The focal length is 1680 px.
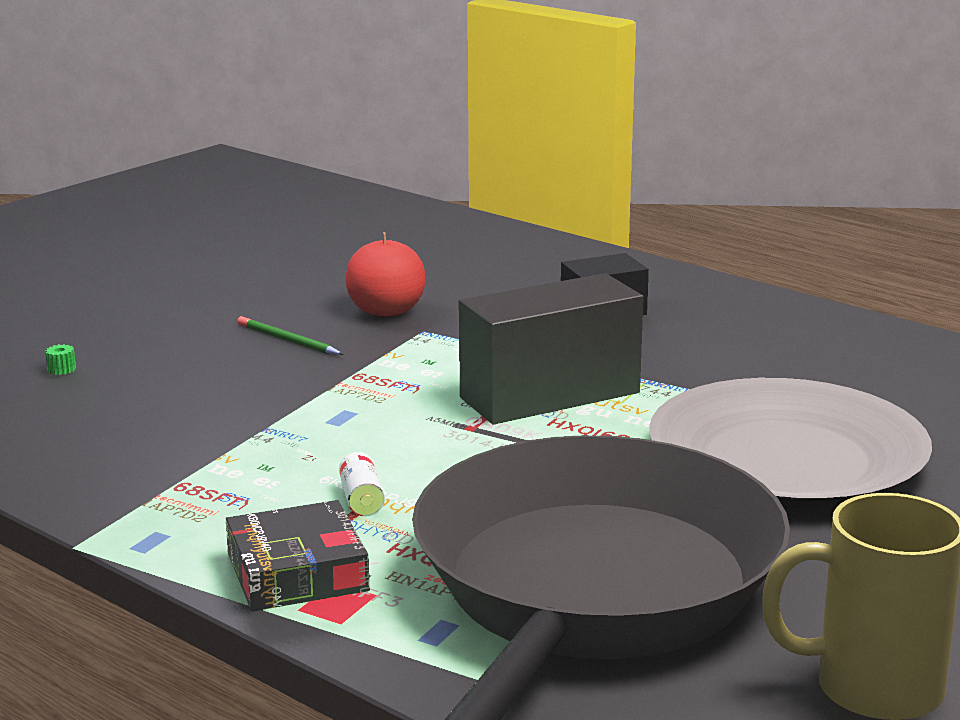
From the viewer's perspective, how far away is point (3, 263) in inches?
65.22

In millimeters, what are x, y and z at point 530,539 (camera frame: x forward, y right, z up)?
(1131, 34, -121)

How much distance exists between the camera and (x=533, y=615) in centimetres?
96.7

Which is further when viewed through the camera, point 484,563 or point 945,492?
point 945,492

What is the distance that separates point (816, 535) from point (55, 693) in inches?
60.29

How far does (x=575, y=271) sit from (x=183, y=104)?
311.8cm

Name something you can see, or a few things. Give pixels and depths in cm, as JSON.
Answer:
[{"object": "box", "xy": [549, 347], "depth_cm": 130.5}, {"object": "gear", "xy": [60, 359], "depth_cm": 139.8}]

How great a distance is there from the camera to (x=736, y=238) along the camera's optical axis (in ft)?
13.766

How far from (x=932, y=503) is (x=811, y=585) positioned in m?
0.146

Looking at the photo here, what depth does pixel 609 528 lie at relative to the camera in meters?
1.145

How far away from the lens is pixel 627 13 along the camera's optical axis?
13.997ft

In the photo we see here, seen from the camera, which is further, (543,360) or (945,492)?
(543,360)

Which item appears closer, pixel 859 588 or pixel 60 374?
pixel 859 588

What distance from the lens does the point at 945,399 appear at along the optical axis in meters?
1.348

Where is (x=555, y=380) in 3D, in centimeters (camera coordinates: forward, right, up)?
(131.8, 5.9, -1.6)

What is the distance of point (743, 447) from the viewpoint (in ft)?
4.132

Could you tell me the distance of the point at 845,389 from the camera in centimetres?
131.2

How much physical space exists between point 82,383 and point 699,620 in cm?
61.7
